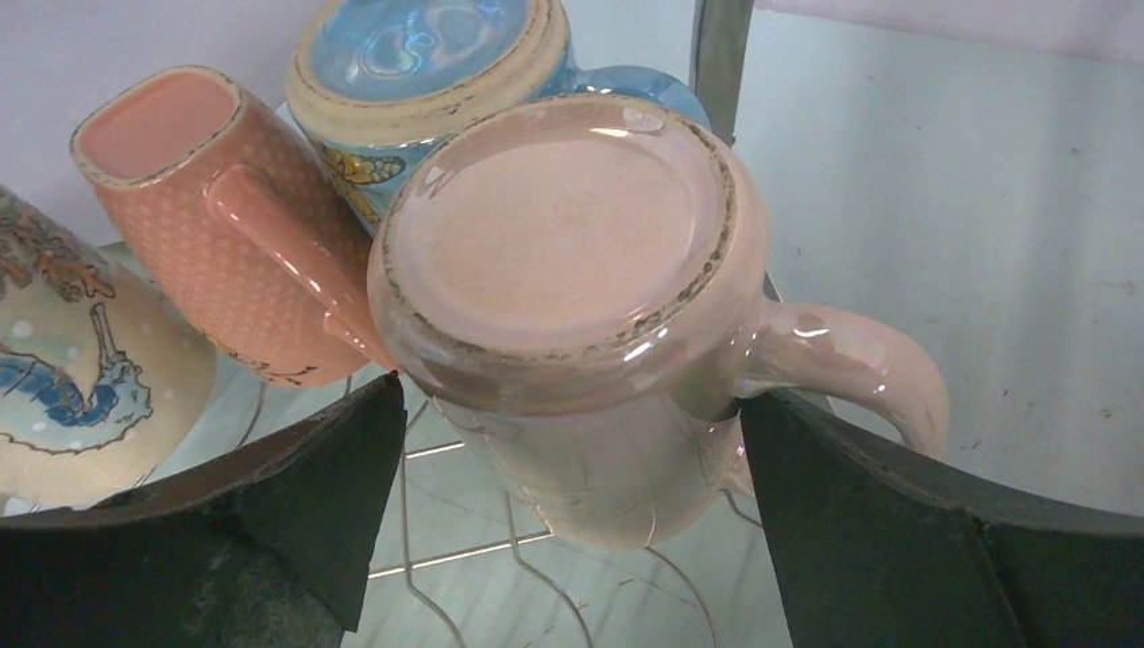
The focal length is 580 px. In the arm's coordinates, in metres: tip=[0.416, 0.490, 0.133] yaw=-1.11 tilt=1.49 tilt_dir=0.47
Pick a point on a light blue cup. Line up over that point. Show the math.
Light blue cup: pixel (410, 66)
Where the gripper would land: (570, 390)
Offset right in the image ~ -0.035 m
Offset up in the image ~ 0.073 m
Image right, in the arm's axes = (cos(yaw), sin(yaw)) = (cos(-1.11), sin(-1.11)) = (0.445, -0.896)
Image up, in the arm's axes = (-sin(yaw), cos(yaw)) = (0.896, 0.445)
Move = offset right * image right + offset up * image up = -0.035 * (0.445, -0.896) + 0.073 * (0.896, 0.445) = (0.050, 0.064) m
Goal = tip + move = (0.416, 0.490) + (0.050, 0.064) = (0.466, 0.554) m
Length of the move = sqrt(0.050**2 + 0.064**2) = 0.081 m
Lined up to begin with (within 0.02 m)? 0.081 >= 0.02, so no
